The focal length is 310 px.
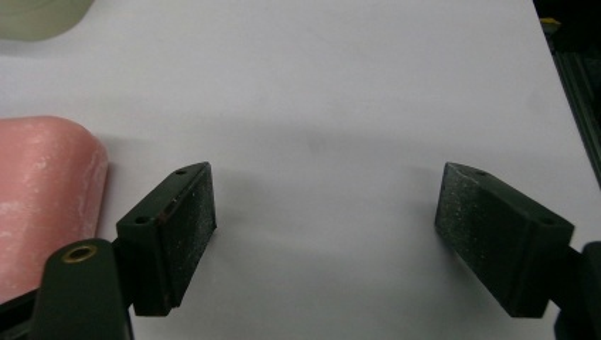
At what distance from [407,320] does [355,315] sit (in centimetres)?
1.6

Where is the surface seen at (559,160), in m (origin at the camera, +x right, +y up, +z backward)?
(0.099, 0.003, -0.116)

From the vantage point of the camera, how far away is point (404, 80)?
13.4 centimetres

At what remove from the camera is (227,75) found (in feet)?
0.447

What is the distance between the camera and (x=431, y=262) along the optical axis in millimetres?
101

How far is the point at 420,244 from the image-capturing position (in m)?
0.104

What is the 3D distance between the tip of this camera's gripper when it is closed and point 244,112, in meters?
0.046

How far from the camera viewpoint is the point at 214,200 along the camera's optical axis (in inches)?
4.33

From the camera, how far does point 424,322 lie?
0.307ft

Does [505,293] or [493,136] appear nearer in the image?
[505,293]

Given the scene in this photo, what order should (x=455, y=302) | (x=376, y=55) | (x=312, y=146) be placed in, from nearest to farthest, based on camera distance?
(x=455, y=302) → (x=312, y=146) → (x=376, y=55)

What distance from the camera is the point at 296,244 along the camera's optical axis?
0.104m

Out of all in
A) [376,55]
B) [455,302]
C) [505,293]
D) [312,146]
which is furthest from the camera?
[376,55]

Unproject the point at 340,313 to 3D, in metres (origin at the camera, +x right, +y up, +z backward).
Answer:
(0.013, -0.044, -0.095)

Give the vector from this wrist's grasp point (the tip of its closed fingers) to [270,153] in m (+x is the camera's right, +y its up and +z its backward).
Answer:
(-0.020, 0.013, -0.006)

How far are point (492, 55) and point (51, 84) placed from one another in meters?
0.199

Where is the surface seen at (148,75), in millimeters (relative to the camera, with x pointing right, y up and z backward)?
(-68, 42, -137)

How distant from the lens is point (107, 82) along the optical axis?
0.445ft

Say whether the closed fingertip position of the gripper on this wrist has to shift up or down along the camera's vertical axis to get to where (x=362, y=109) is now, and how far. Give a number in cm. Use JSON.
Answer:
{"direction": "up", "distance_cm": 3.1}

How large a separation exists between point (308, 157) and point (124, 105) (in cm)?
8.2

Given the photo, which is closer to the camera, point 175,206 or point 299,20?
point 175,206

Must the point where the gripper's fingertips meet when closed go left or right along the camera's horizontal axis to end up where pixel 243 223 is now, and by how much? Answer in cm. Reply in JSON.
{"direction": "left", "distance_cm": 2.9}

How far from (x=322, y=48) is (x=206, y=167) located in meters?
0.087

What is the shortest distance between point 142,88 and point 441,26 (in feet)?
0.468

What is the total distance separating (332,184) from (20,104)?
13.7cm

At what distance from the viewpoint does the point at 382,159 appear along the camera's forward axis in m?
0.117
